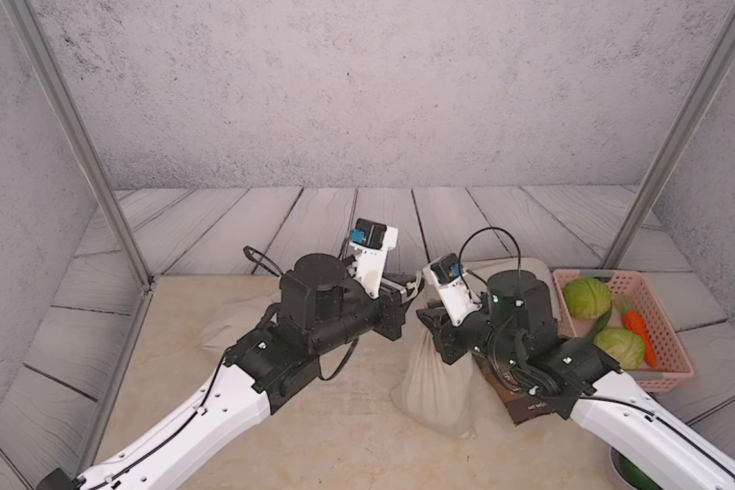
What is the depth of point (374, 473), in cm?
90.4
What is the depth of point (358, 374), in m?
1.048
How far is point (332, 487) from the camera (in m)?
0.893
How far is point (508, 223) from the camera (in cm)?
115.6
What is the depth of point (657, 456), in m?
0.464
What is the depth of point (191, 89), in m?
0.919
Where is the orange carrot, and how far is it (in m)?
(633, 320), 1.104 m
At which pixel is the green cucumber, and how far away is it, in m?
(601, 322), 1.117 m
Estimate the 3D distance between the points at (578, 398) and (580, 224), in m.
0.785
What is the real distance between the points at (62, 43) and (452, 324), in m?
0.828
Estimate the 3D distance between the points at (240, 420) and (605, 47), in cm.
89.3
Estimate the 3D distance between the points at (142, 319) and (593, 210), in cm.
109.3
